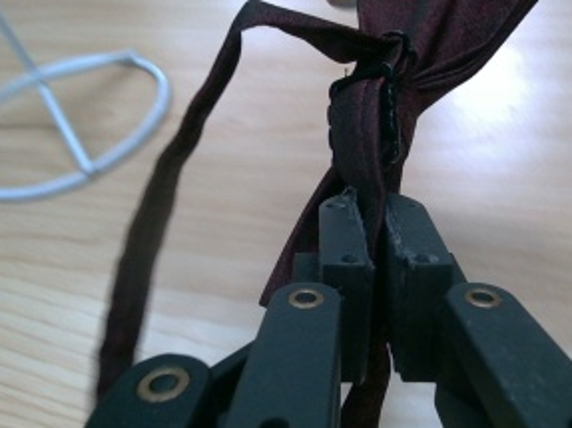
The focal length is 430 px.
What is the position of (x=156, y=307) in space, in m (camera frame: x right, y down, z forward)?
(-0.054, 0.040, 0.191)

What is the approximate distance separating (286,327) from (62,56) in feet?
1.15

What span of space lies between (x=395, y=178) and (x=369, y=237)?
0.074 ft

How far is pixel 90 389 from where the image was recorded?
0.17 metres

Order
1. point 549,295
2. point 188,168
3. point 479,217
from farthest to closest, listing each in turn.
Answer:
1. point 188,168
2. point 479,217
3. point 549,295

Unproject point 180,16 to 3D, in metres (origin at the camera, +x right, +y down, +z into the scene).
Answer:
(-0.082, -0.156, 0.351)

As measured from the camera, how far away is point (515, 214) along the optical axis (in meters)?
0.18

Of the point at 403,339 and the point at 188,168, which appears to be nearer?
the point at 403,339

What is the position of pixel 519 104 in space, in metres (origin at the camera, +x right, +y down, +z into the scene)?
(0.130, -0.061, 0.228)

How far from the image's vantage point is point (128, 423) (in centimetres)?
5.3

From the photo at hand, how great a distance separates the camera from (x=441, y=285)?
7.4 centimetres

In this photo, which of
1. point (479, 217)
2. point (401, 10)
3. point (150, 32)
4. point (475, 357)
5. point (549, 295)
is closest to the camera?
point (475, 357)

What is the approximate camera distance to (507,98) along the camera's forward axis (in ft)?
0.76

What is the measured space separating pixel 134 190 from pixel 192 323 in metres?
0.09

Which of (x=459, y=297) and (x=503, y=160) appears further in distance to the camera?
(x=503, y=160)

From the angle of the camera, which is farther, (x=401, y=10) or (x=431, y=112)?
(x=431, y=112)

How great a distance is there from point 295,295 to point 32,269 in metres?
0.19

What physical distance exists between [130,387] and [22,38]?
404 millimetres

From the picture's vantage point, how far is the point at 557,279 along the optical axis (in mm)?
163

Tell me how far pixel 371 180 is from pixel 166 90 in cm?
22.3

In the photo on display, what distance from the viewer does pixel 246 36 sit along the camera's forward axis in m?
0.32

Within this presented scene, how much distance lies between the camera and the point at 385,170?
101 mm

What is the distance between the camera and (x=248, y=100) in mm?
271
